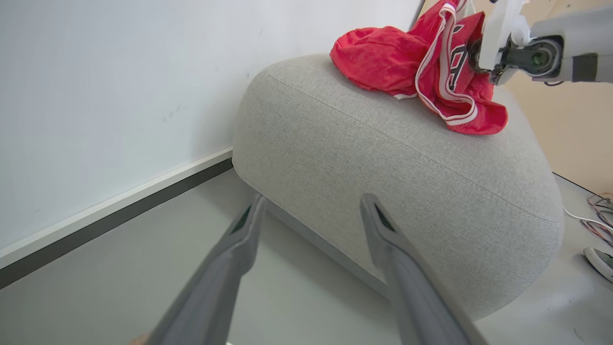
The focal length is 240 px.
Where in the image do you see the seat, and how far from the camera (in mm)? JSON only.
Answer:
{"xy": [383, 157], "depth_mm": 327}

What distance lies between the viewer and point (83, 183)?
14.49 inches

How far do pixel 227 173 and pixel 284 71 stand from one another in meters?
0.33

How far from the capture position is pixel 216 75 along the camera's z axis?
480mm

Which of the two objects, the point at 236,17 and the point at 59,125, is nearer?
the point at 59,125

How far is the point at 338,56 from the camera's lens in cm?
39.5

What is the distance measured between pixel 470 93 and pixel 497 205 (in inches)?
6.41

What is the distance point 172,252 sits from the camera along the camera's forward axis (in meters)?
0.44

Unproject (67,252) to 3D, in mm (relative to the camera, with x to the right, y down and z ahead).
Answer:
(-412, 152, 390)

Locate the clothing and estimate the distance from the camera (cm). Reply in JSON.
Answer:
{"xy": [379, 57], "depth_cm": 34.3}

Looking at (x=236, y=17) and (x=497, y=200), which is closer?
(x=497, y=200)

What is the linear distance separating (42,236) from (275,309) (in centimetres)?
39.0

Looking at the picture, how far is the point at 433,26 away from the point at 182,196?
574 mm

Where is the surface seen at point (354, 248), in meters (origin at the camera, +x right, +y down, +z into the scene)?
(0.087, 0.144, 0.406)

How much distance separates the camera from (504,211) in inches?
11.06

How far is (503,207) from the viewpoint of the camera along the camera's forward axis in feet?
0.92

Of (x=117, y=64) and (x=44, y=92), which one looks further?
(x=117, y=64)

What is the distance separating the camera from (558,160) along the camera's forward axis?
111.4 cm

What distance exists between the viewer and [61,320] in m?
0.32
